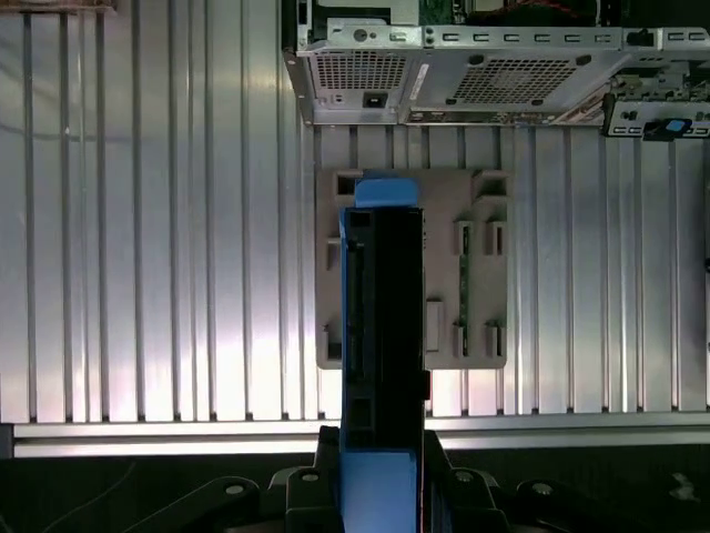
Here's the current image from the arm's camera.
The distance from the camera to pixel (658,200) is forty-nine centimetres.
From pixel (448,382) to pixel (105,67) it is fifty-two centimetres.
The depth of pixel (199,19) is forty-eight centimetres.
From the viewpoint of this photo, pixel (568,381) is forty-nine centimetres away.
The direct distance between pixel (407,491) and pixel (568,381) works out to forty-four centimetres.
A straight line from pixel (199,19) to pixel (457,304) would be forty-two centimetres long.
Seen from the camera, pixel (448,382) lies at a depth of forty-nine centimetres.
